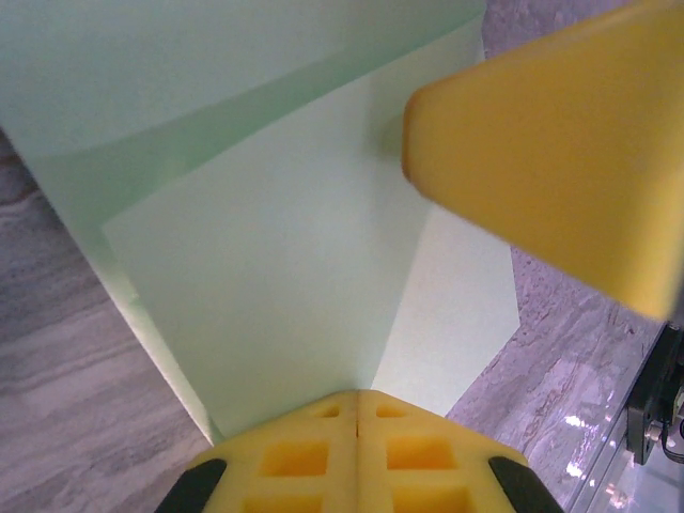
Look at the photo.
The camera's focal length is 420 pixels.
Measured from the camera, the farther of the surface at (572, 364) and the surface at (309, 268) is the surface at (572, 364).
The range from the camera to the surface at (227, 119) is 64mm.
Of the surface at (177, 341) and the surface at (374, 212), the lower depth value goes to the surface at (177, 341).
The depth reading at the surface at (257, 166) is 69mm.
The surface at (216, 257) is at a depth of 67mm.
